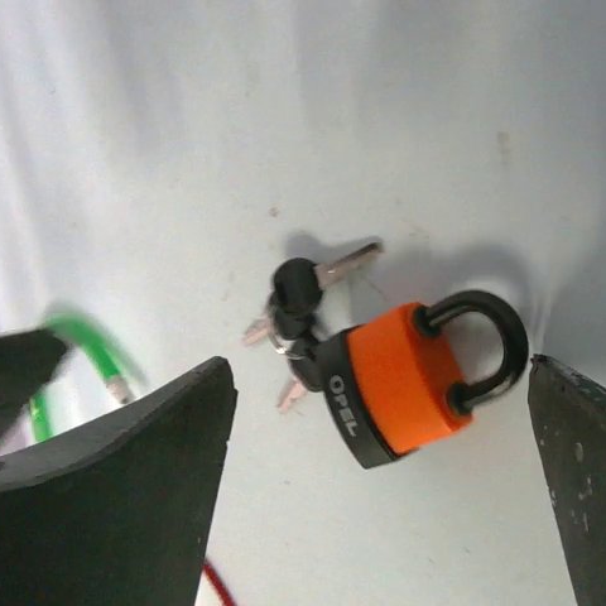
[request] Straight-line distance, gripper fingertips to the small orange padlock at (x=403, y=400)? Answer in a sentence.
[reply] From the end effector fingertips to the small orange padlock at (x=403, y=400) it is 1.8 cm.
